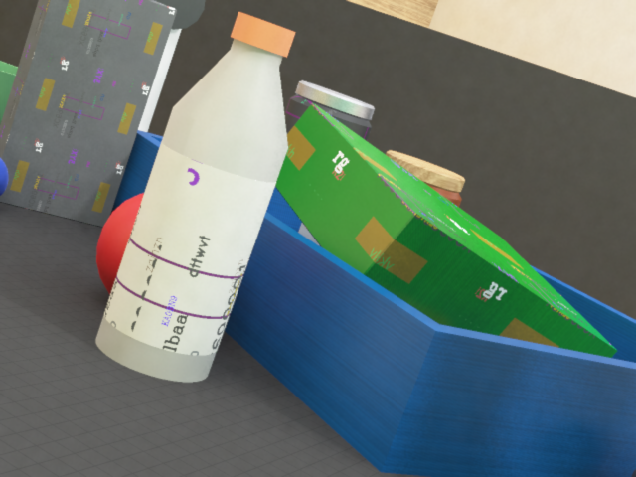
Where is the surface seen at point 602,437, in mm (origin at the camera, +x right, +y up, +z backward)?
(159, -111, -603)

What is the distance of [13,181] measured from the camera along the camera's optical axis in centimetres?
77.9

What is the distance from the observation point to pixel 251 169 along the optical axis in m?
0.529

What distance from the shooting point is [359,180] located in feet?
2.161

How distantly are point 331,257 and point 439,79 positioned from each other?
0.853 metres

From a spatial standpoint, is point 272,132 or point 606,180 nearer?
point 272,132

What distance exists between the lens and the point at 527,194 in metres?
1.359

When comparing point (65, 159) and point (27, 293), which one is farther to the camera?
point (65, 159)

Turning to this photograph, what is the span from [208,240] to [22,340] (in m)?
0.102

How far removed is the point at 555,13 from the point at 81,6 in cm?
392.2

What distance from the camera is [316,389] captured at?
577 millimetres

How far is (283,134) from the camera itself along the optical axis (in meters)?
0.543

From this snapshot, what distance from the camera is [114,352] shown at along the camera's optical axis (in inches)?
21.43

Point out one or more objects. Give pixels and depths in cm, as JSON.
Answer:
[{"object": "bottle", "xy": [201, 212], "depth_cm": 52.7}]

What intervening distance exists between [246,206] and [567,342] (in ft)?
0.937

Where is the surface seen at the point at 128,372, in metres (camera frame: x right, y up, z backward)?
(-0.094, -0.066, -0.535)

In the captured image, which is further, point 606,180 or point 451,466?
point 606,180

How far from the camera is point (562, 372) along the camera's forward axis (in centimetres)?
56.7
